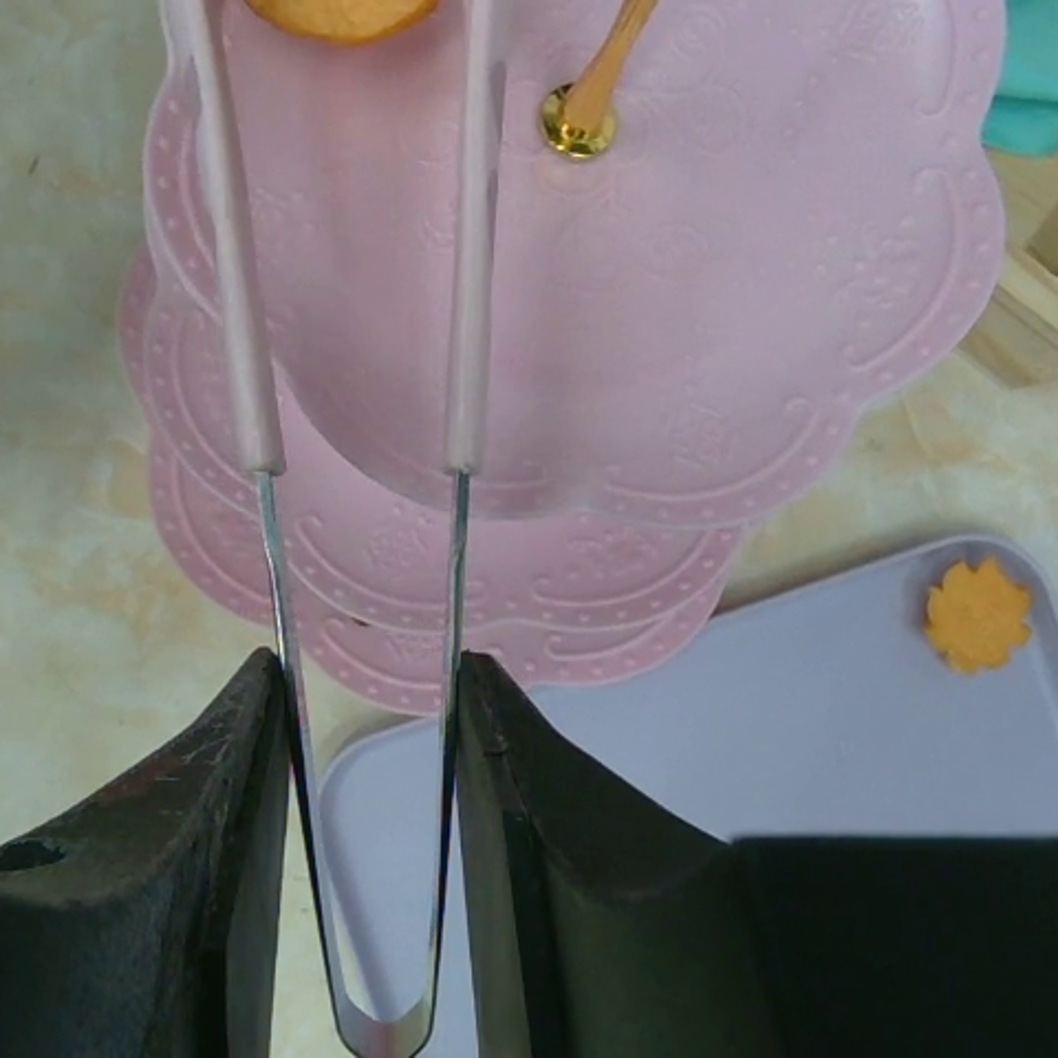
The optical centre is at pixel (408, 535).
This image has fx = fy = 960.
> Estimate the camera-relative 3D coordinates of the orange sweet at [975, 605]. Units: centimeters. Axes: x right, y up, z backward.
22.2, -2.7, -37.0
